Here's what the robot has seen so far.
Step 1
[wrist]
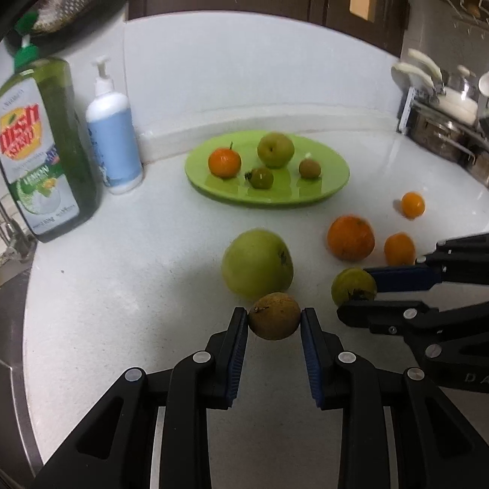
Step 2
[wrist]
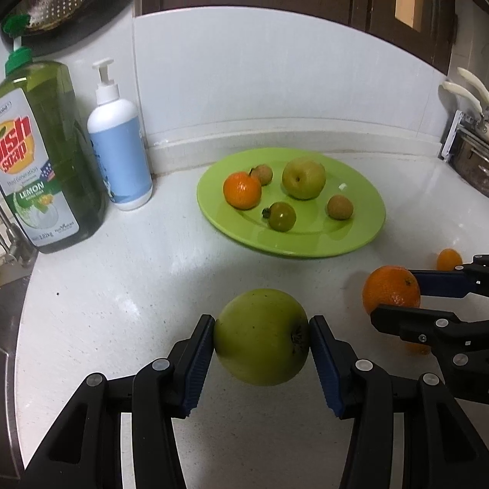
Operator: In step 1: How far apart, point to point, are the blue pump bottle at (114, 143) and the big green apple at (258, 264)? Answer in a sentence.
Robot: As the crow flies, the blue pump bottle at (114, 143) to the big green apple at (258, 264) is 233 millimeters.
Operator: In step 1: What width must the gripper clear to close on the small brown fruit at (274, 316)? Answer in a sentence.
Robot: Edge to edge, the small brown fruit at (274, 316) spans 26 millimeters.
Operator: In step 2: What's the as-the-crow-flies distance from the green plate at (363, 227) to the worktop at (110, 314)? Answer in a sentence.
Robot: The distance separating the green plate at (363, 227) and the worktop at (110, 314) is roughly 255 millimeters.
